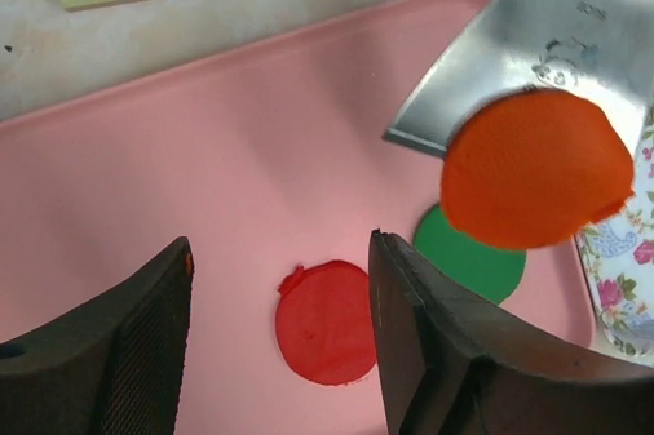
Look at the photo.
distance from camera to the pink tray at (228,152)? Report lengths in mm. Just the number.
283
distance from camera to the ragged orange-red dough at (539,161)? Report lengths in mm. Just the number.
170
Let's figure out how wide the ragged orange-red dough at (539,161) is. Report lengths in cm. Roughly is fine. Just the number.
6
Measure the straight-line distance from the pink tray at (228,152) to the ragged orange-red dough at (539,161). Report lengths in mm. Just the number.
156
